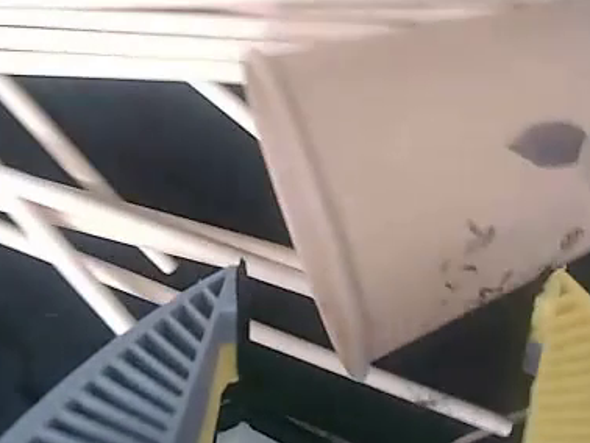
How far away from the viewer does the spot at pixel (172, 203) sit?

about 20 cm

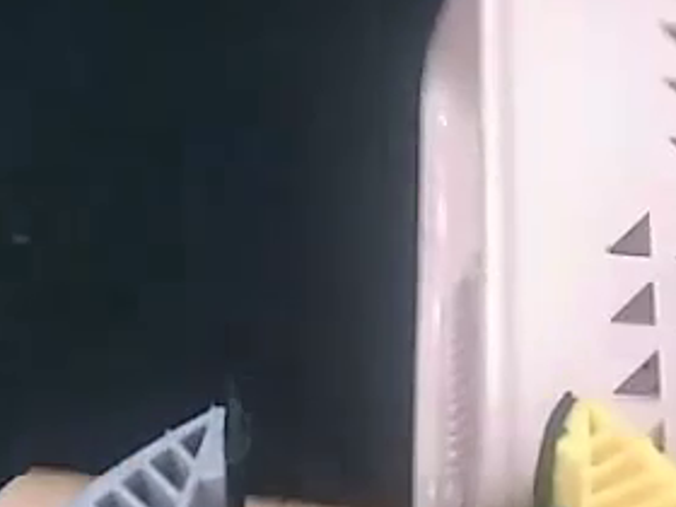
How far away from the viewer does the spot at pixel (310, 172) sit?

about 30 cm

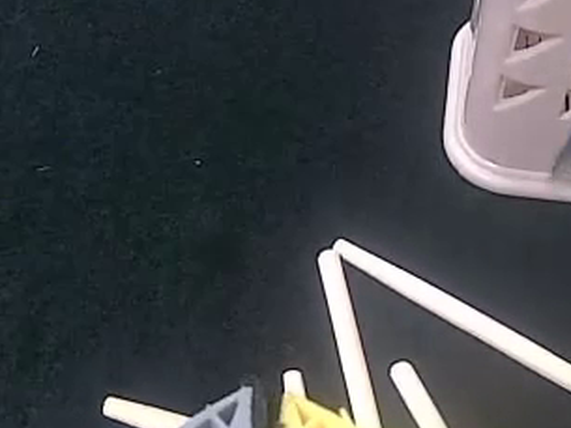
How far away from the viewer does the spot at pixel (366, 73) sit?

about 27 cm

